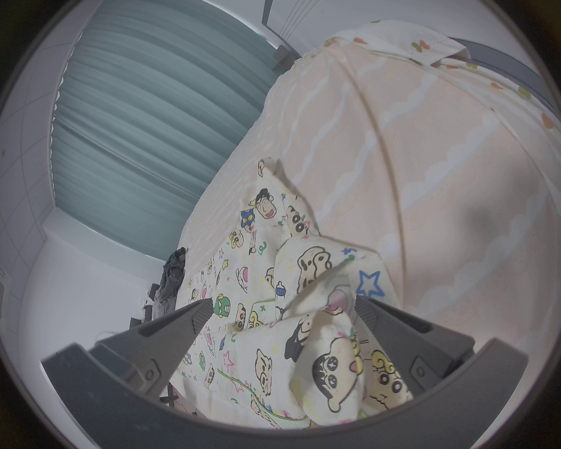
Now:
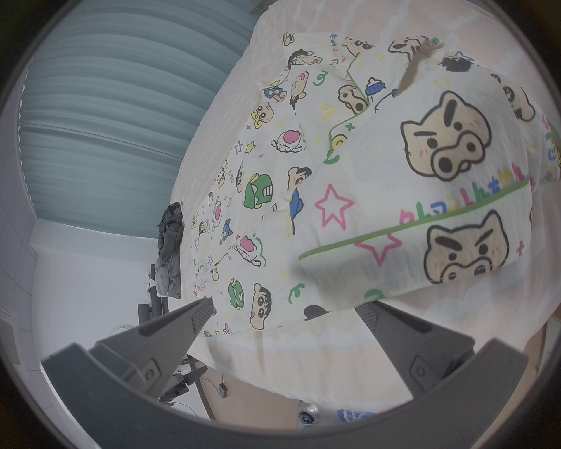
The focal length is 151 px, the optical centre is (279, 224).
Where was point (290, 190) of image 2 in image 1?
[236, 319]
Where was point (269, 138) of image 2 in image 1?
[236, 264]
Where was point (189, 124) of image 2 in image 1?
[209, 169]
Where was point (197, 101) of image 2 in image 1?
[218, 150]
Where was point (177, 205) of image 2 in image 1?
[183, 251]
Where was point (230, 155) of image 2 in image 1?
[217, 254]
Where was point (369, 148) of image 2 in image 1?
[247, 347]
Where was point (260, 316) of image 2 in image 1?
[208, 382]
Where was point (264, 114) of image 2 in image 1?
[237, 239]
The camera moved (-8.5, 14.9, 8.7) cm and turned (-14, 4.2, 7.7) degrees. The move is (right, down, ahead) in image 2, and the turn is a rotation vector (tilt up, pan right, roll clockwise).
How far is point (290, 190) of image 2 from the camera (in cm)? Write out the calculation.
Same point in image 1: (236, 319)
Lens distortion: too large to triangulate
Depth by eye ≈ 17.0 cm
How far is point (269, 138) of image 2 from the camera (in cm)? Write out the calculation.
Same point in image 1: (236, 264)
Lens distortion: too large to triangulate
Depth by eye ≈ 20.5 cm
